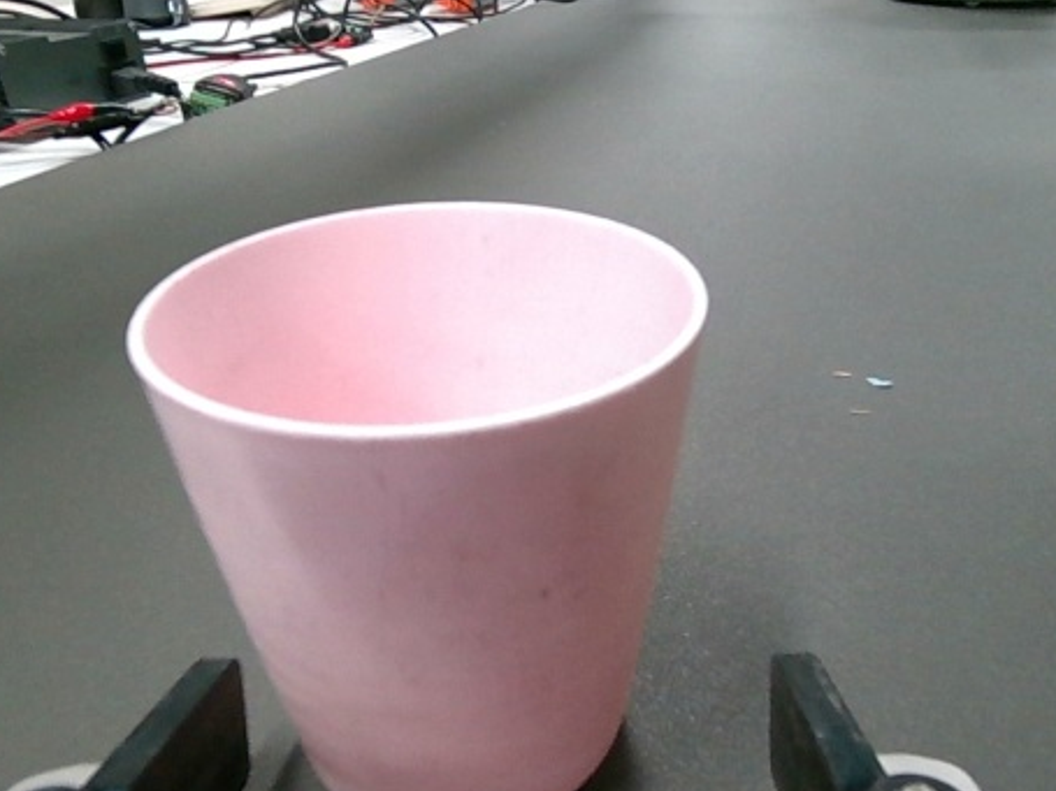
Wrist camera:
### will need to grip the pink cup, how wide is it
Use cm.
about 6.5 centimetres

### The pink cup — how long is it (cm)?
about 9.7 centimetres

